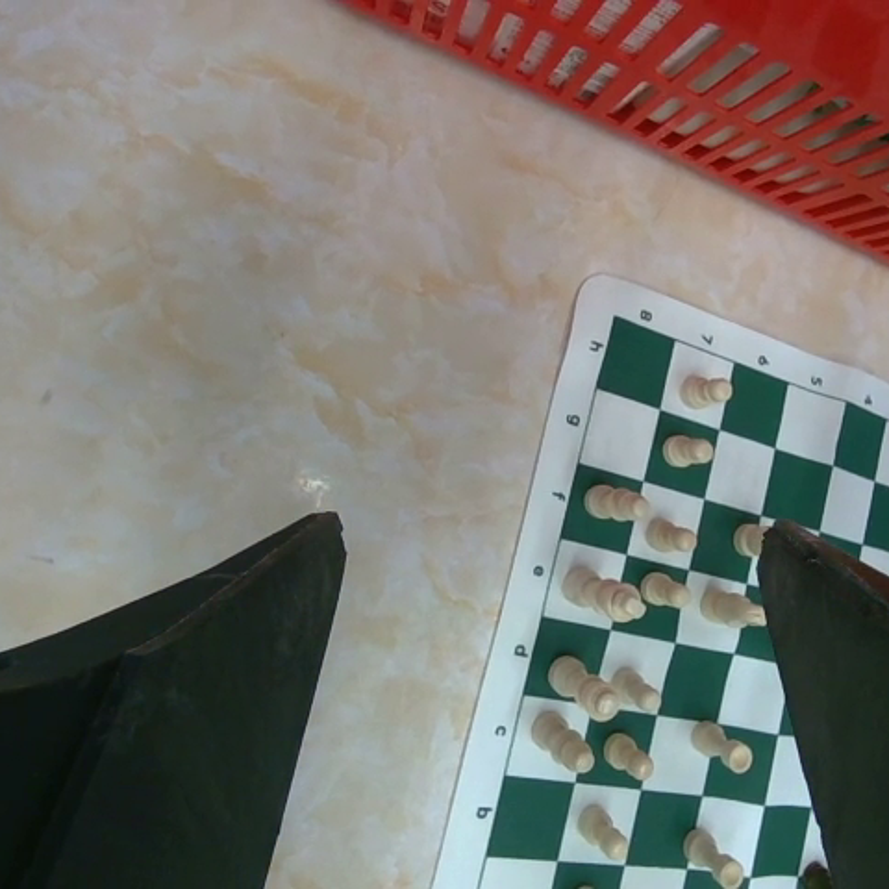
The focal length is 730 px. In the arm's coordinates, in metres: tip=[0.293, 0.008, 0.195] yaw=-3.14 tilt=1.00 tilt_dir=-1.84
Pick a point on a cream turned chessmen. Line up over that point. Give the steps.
Cream turned chessmen: pixel (554, 736)
Going straight down, the gripper lands at: (390, 517)
Offset right in the picture: about 0.074 m
Offset up in the picture: about -0.099 m
Picture right, in the arm's axes = (cos(yaw), sin(yaw)) = (cos(-3.14), sin(-3.14)) = (-1.000, -0.002)
Picture up, in the arm's axes = (-sin(yaw), cos(yaw)) = (0.002, -1.000)
Move = offset right * picture right + offset up * picture up = 0.074 * (-1.000, -0.002) + (-0.099) * (0.002, -1.000) = (-0.074, 0.099) m
New position = tip + move = (0.293, 0.008) + (-0.074, 0.099) = (0.219, 0.107) m
Length of the move = sqrt((-0.074)^2 + 0.099^2) = 0.124 m
Lined up before the move (within 0.02 m)? 0.124 >= 0.02, so no
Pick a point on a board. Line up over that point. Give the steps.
Board: pixel (825, 449)
Going straight down, the gripper lands at: (390, 517)
Offset right in the picture: about 0.239 m
Offset up in the picture: about 0.036 m
Picture right, in the arm's axes = (cos(yaw), sin(yaw)) = (cos(-3.14), sin(-3.14)) = (-1.000, -0.002)
Picture up, in the arm's axes = (-sin(yaw), cos(yaw)) = (0.002, -1.000)
Move = offset right * picture right + offset up * picture up = 0.239 * (-1.000, -0.002) + 0.036 * (0.002, -1.000) = (-0.239, -0.036) m
New position = tip + move = (0.293, 0.008) + (-0.239, -0.036) = (0.054, -0.028) m
Length of the move = sqrt((-0.239)^2 + (-0.036)^2) = 0.242 m
Lined up before the move (within 0.02 m)? 0.242 >= 0.02, so no
